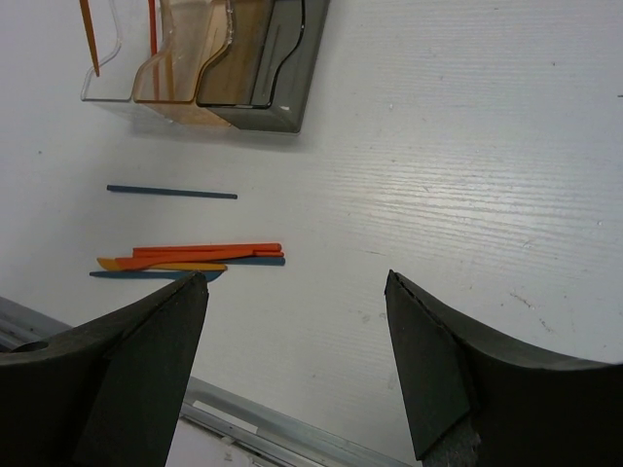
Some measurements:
Input: Which is closer to the camera if you compare pixel (232, 111) and the single dark blue utensil at (171, 192)?
Output: pixel (232, 111)
Input: What's the depth to pixel (55, 180)? Roughly is fine.
Output: 507 millimeters
Input: distance from pixel (273, 423) to the single dark blue utensil at (171, 192)? Roughly is fine.
Output: 260 millimeters
Input: How far off is pixel (58, 382) from whoever took this picture? Roughly is fine.
Output: 62 millimeters
